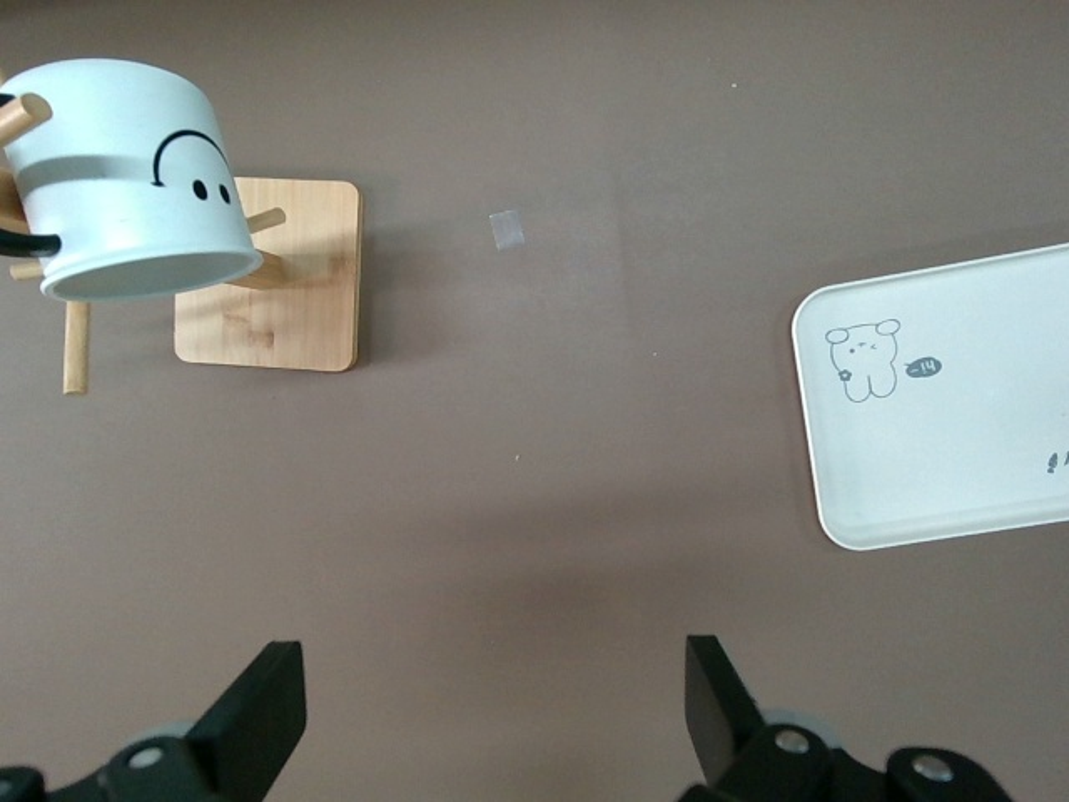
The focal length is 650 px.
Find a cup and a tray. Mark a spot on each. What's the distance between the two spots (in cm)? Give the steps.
Cup: pixel (126, 182), depth ≈ 27.1 cm
Tray: pixel (969, 420), depth ≈ 52.4 cm
Offset in the image plane ≈ 53.6 cm
Depth offset = 52.4 - 27.1 = 25.3 cm
Total distance = sqrt(offset in the image plane^2 + depth offset^2) = sqrt(53.6^2 + 25.3^2) = 59.3 cm
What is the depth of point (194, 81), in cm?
55.6
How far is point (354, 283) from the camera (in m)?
0.550
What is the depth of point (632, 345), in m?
0.543
